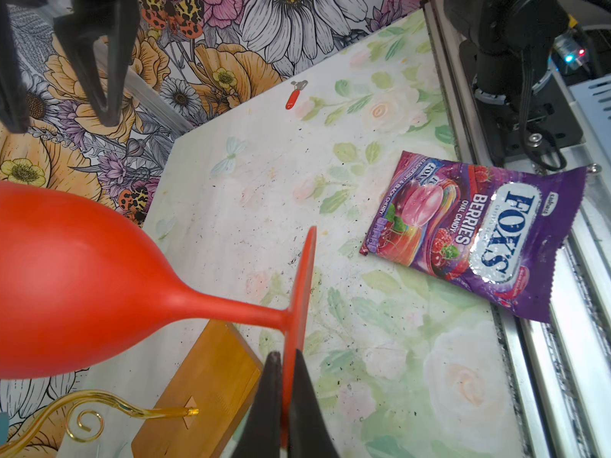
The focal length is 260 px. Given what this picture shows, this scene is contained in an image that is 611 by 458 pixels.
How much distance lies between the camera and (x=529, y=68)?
26.5 cm

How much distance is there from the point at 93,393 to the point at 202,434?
5.29 inches

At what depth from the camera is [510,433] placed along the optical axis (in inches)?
8.51

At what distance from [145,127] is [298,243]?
26.03 inches

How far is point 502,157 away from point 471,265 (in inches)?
5.13

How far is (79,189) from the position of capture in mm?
566

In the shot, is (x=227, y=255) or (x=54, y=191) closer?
(x=54, y=191)

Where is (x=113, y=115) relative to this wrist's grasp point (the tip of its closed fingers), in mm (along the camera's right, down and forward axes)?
(-141, -130, 89)

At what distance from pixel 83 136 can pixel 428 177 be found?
75.7 centimetres

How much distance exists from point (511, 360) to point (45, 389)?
747mm

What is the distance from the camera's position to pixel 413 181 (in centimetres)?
31.0

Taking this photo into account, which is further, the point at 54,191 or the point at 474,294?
the point at 474,294

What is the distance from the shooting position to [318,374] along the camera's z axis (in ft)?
0.982

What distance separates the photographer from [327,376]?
294 millimetres

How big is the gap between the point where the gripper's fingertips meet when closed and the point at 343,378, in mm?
221

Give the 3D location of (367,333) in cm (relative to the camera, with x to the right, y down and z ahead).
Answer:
(6.7, 10.7, 29.2)

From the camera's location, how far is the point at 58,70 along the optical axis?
56.0 cm

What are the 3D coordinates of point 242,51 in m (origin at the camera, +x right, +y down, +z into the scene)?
(-0.159, -0.416, 0.623)

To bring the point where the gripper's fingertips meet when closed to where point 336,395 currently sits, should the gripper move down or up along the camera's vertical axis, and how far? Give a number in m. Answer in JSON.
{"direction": "down", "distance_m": 0.118}

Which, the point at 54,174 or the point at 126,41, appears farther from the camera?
the point at 54,174

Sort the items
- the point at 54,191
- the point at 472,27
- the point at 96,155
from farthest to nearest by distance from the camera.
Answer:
the point at 96,155, the point at 472,27, the point at 54,191

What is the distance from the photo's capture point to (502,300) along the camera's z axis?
9.18 inches

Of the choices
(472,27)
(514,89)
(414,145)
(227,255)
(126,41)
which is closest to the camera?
(126,41)

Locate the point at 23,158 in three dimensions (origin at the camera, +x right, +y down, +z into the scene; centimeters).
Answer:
(-58.6, -13.6, 48.6)

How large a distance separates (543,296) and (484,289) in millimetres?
37

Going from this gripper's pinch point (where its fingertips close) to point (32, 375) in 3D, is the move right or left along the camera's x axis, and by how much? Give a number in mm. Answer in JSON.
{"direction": "left", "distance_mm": 89}

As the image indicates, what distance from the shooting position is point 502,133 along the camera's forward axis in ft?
0.991
